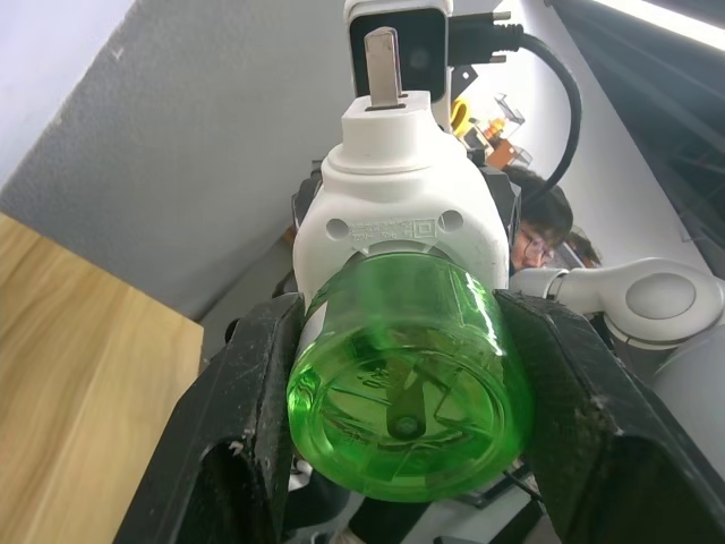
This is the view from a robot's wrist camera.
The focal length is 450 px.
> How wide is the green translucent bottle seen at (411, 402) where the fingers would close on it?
39mm.
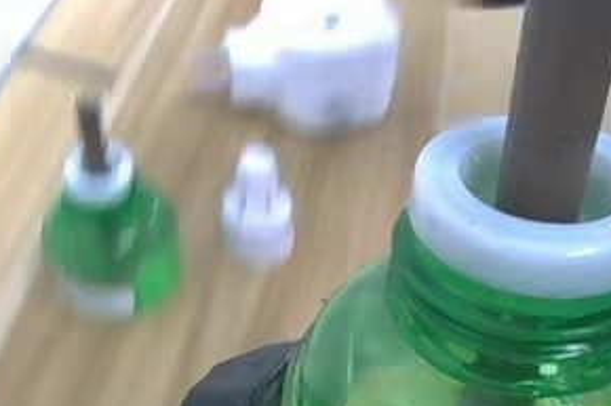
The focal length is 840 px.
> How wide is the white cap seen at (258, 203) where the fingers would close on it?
24mm.
